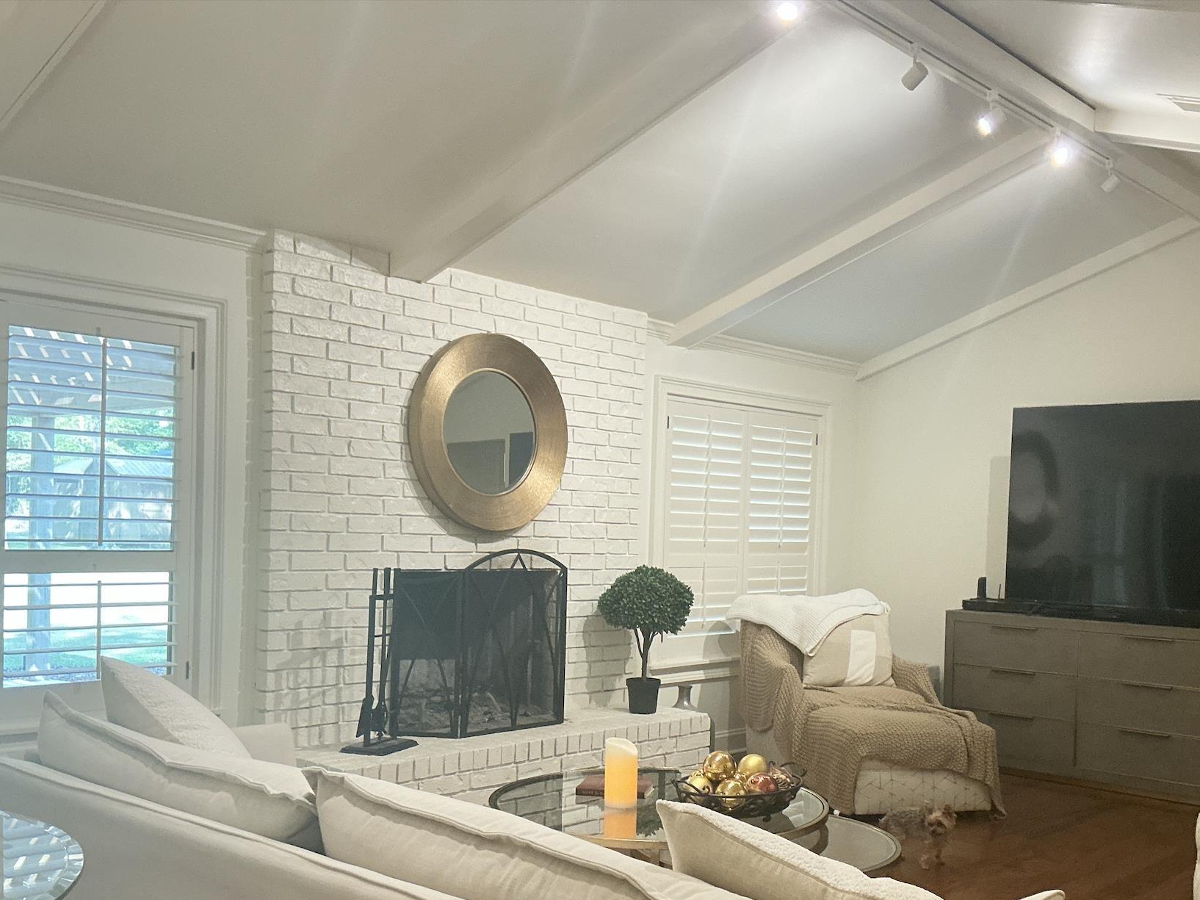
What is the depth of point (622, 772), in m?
3.395
